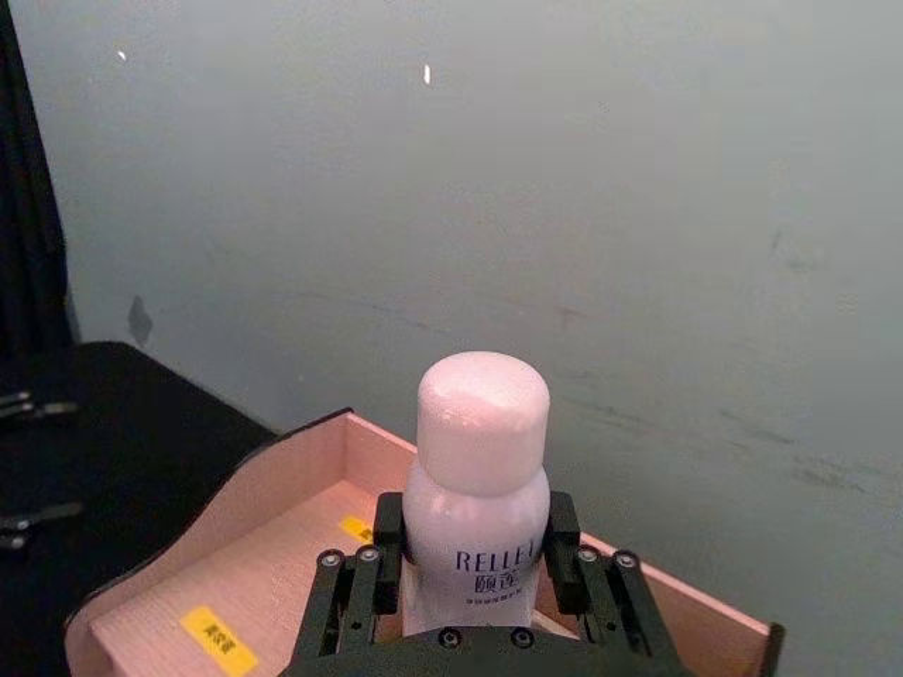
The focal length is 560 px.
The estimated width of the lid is 0.032 meters.
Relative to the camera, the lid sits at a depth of 0.133 meters.
